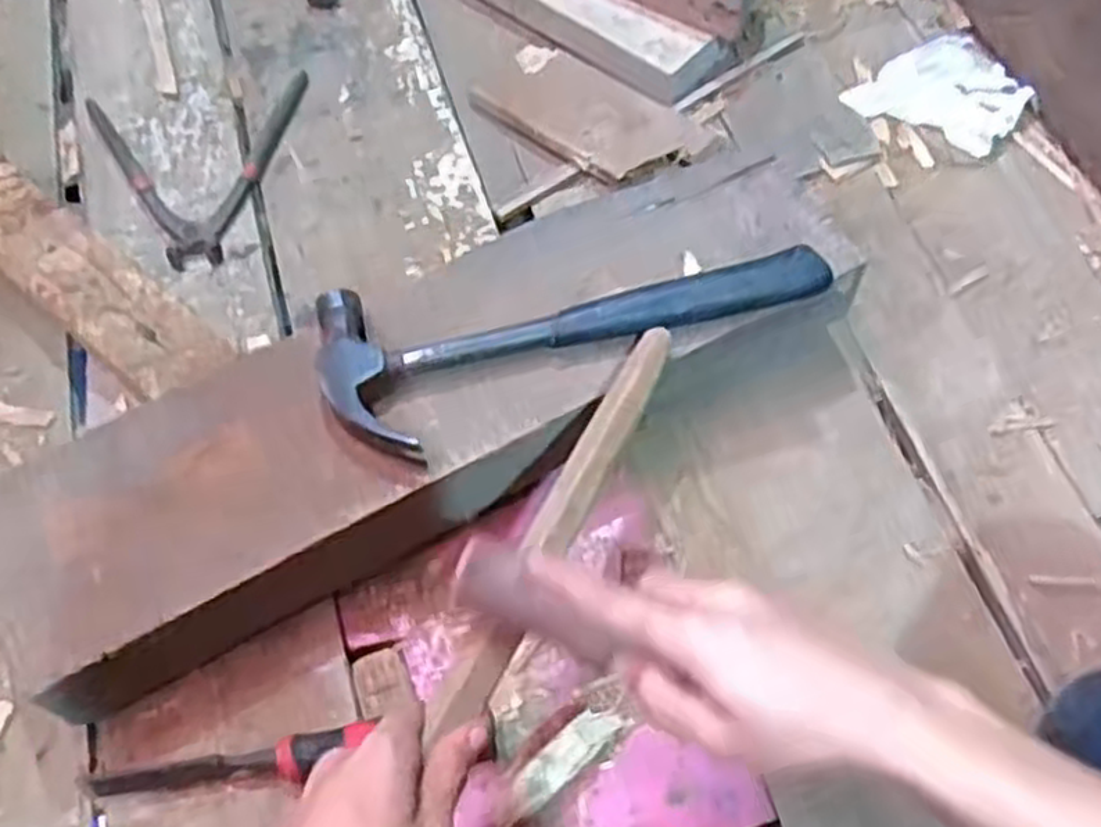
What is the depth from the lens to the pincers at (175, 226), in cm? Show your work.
Opposite edges: (85, 101), (301, 101)
Physical size parallel to the image plane: about 17.6 cm
Size in the image = 301 - 85 = 216 px
Focal length: about 970 px
Distance = focal length * physical size / size in the image = 970 * 17.6 / 216 = 79.0 cm
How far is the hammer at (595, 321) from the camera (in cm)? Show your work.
Opposite edges: (319, 338), (826, 290)
Physical size parallel to the image plane: about 32.0 cm
Size in the image = sqrt((826 - 319)^2 + (338 - 290)^2) = 509 px
Distance = focal length * physical size / size in the image = 970 * 32.0 / 509 = 61.0 cm
